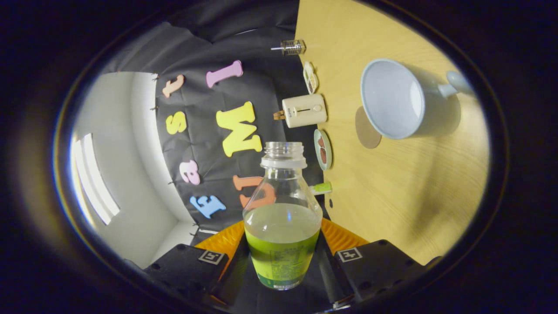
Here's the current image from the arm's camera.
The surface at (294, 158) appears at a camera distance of 98 mm.
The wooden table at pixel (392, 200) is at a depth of 202 mm.
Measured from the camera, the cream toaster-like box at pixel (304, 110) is 494 mm away.
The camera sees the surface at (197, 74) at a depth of 722 mm.
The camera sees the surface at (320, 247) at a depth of 91 mm.
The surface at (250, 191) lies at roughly 972 mm from the camera.
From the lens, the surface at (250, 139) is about 862 mm away.
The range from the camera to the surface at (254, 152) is 884 mm.
